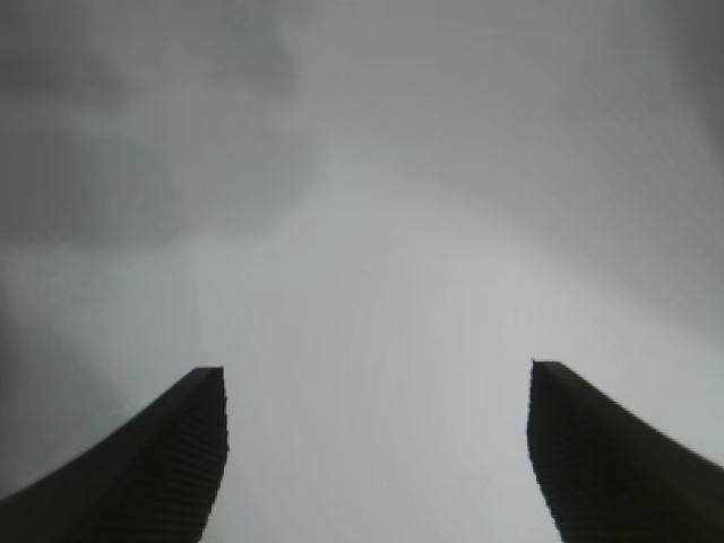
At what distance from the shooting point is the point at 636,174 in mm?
295

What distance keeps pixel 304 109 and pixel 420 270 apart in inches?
3.86

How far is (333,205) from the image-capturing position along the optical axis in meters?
0.29

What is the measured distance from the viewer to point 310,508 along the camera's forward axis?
1.032 feet

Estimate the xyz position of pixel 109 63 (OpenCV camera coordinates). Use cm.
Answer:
(-11.8, -9.0, 27.0)

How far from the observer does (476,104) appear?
284 millimetres

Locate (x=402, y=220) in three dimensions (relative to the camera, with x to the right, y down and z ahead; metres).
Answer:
(0.018, -0.020, 0.290)

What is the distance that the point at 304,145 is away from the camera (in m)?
0.28

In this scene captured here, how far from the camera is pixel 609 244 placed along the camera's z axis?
0.30 meters

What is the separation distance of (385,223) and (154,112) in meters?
0.12

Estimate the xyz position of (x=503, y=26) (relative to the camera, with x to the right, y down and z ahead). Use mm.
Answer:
(66, -111, 280)

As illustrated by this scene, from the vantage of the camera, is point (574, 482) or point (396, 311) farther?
point (396, 311)

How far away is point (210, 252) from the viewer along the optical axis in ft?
0.94

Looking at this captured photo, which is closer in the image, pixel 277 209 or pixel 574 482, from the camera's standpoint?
pixel 574 482

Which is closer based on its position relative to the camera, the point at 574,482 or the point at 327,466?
the point at 574,482

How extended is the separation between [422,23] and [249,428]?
22.1 cm

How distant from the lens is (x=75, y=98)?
0.891 feet

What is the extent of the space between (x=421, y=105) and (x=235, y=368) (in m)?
0.16

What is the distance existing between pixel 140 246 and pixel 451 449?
19.3 centimetres

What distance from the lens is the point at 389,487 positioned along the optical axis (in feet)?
1.03

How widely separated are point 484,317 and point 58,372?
218 millimetres
